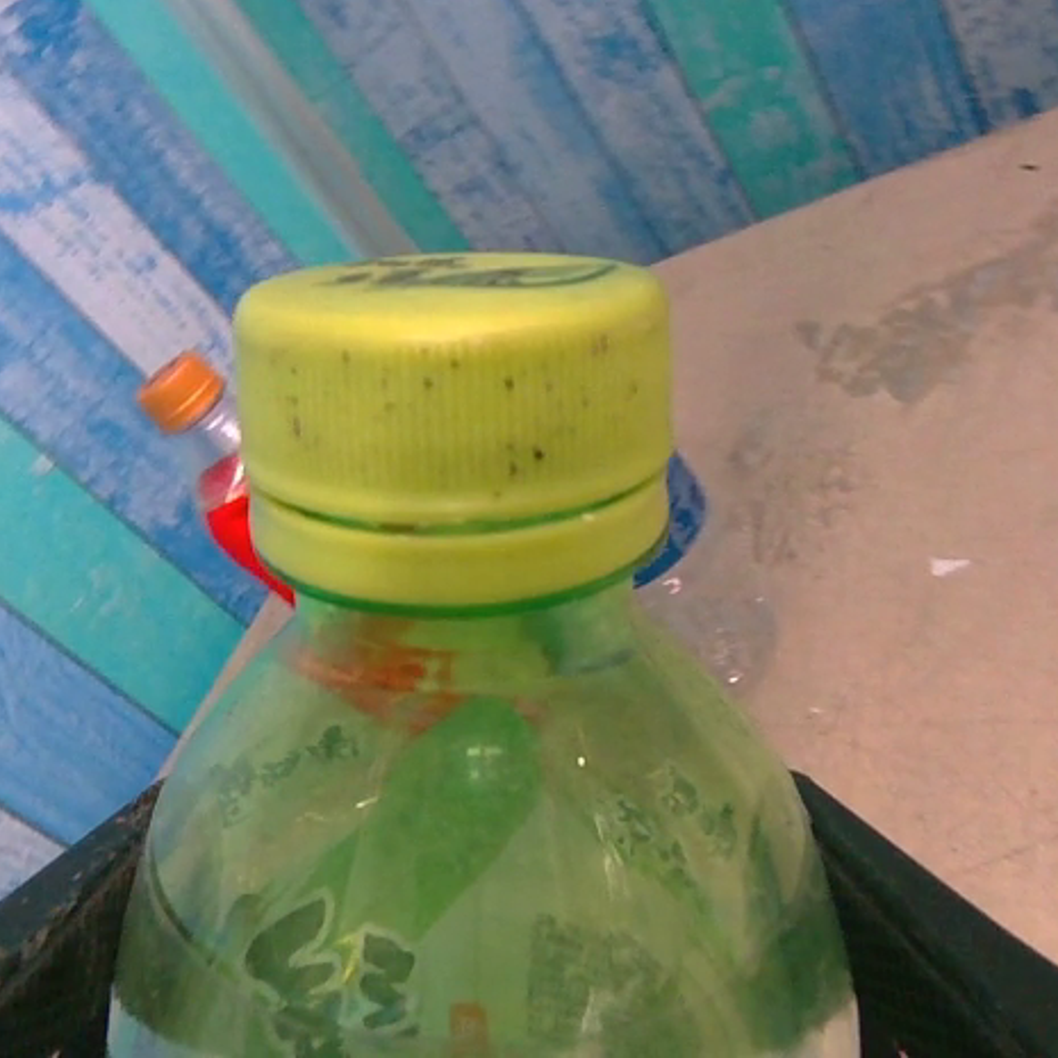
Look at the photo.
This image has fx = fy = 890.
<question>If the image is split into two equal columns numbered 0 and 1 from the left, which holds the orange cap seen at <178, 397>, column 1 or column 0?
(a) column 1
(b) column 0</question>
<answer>b</answer>
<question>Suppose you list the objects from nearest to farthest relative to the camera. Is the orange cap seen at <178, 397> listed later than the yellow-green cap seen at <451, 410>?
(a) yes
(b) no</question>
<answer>a</answer>
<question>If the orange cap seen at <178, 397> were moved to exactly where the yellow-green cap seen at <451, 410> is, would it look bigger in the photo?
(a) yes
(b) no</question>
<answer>a</answer>
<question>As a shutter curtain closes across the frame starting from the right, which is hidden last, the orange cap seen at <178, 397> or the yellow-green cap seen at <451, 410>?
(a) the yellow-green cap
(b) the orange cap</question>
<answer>b</answer>
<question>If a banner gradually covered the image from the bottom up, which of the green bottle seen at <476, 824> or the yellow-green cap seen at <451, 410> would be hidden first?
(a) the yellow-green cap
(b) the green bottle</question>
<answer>b</answer>
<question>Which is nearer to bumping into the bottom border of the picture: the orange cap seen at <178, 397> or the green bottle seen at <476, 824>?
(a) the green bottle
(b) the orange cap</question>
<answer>a</answer>
